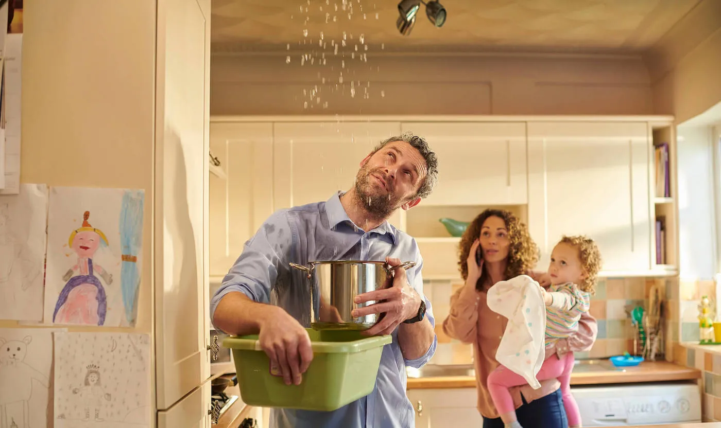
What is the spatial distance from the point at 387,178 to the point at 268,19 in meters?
1.95

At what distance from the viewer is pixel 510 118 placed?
347cm

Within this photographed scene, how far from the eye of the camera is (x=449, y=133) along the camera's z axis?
3.47 metres

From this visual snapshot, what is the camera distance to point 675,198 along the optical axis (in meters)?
3.51

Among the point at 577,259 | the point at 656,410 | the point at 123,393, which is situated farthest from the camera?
the point at 656,410

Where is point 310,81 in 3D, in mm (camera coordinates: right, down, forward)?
(-310, -820, 3752)

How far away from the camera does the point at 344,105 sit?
3.68 metres

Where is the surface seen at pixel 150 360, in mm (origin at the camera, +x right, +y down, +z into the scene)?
(-408, 286, 1182)

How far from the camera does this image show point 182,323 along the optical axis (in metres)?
1.37

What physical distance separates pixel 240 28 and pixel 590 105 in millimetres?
2215

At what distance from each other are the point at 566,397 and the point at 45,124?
232 centimetres

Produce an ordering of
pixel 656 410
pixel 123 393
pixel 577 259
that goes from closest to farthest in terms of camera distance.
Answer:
pixel 123 393
pixel 577 259
pixel 656 410

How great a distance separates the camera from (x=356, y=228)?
5.16 ft

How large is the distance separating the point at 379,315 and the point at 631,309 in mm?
3039

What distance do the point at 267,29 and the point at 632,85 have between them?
7.65ft

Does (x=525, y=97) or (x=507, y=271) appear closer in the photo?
(x=507, y=271)

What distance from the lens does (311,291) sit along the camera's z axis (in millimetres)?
1328

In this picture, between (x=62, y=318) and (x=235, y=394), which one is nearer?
(x=62, y=318)

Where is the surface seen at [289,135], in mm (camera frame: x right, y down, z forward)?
(-398, -441, 3410)

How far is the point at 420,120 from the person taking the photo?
3463 millimetres

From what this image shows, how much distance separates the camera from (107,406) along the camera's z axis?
3.88 feet

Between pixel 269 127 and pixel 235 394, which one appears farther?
pixel 269 127

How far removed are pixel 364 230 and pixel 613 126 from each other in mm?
2491
